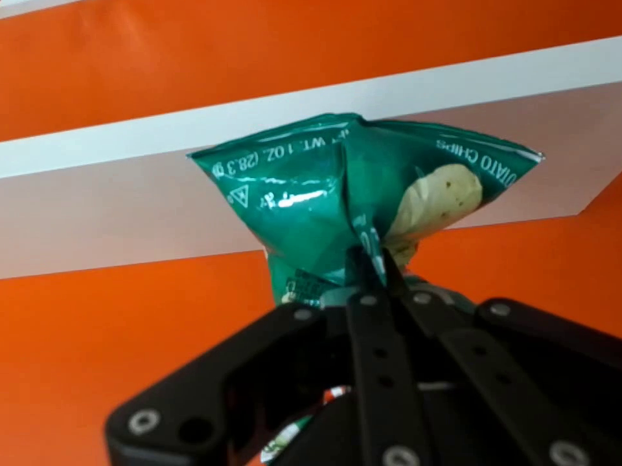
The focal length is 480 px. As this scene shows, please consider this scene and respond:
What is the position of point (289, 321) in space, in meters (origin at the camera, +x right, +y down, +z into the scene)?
(-0.005, 0.022, 0.116)

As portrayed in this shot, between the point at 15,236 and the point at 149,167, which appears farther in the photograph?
the point at 15,236

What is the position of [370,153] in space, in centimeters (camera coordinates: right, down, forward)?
(1.8, -2.5, 14.8)

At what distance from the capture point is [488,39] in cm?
52.7

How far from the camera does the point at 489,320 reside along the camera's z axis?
0.12m

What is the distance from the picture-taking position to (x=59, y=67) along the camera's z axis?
0.61 meters

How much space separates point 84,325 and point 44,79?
0.36 metres

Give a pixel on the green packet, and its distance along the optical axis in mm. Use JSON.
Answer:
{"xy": [362, 188], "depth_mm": 146}

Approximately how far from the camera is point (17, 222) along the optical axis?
0.35 m

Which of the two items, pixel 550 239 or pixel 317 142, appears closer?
pixel 317 142

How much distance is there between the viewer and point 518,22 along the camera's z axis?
529 mm

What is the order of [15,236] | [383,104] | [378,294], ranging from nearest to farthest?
[378,294] → [383,104] → [15,236]

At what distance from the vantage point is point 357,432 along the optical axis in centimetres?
8.5

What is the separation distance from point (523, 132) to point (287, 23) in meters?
0.38

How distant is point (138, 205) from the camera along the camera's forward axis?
0.34 meters

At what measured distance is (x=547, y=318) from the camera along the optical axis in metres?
0.12

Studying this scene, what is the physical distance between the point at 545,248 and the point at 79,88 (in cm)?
56.5

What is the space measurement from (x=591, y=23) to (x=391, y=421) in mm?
573
